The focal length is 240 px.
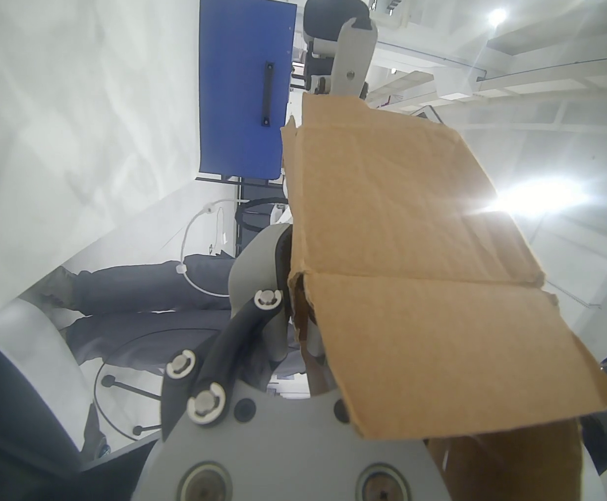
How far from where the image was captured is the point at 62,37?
147 mm

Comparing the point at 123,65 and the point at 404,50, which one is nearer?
the point at 123,65

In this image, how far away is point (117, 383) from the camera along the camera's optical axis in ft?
3.881

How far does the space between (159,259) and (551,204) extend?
18.013 feet

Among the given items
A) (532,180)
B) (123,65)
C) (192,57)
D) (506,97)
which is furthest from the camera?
(506,97)

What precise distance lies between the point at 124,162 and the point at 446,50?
260.76 inches

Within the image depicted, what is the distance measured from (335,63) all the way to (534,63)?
21.297 ft

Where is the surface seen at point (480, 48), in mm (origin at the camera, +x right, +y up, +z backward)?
(3604, 4088, -4392)

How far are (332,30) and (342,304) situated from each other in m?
0.249

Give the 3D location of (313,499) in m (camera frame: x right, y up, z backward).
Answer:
(0.002, -0.050, -0.045)

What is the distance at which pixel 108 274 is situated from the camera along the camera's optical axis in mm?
843

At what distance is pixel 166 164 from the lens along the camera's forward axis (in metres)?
0.363

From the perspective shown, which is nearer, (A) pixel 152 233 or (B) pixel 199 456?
(B) pixel 199 456

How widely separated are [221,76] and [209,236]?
283.5cm

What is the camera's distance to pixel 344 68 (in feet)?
0.677

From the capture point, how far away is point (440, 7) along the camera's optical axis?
167.67 inches

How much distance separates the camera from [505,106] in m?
4.325

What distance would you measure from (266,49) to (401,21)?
242.59 inches

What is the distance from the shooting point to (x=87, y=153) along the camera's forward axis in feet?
0.648

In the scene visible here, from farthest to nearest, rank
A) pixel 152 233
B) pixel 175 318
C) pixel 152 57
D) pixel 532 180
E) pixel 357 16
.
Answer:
pixel 532 180 → pixel 152 233 → pixel 175 318 → pixel 152 57 → pixel 357 16

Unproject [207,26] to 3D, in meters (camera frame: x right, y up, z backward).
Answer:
(-0.205, 0.482, -0.467)

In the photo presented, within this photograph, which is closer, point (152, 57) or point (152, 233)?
point (152, 57)

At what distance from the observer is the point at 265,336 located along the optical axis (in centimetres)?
8.3
